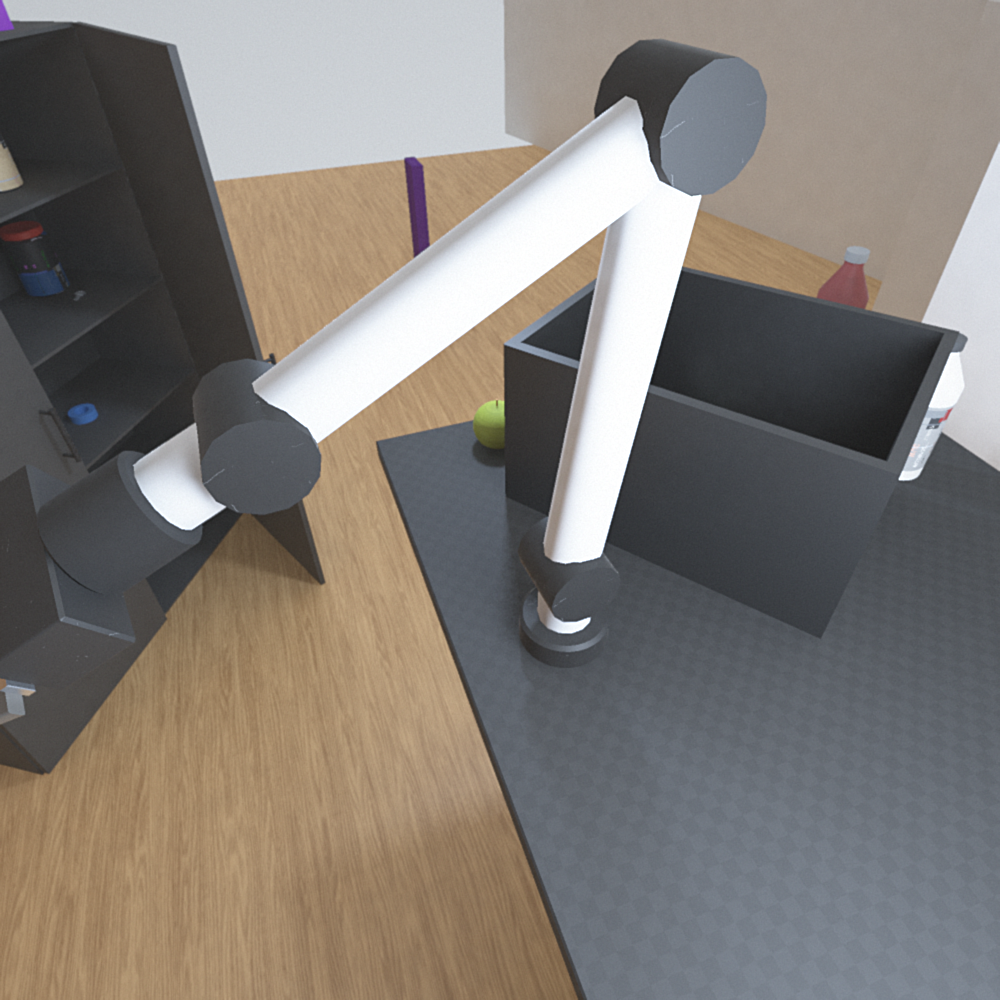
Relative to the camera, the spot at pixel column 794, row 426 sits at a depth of 89.9 cm.
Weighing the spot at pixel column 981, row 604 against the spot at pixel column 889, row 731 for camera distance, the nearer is the spot at pixel column 889, row 731.
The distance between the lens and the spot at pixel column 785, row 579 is 68.5 cm.
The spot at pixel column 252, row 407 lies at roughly 40.2 cm from the camera.
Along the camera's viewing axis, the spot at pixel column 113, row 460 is 41.9 cm out.
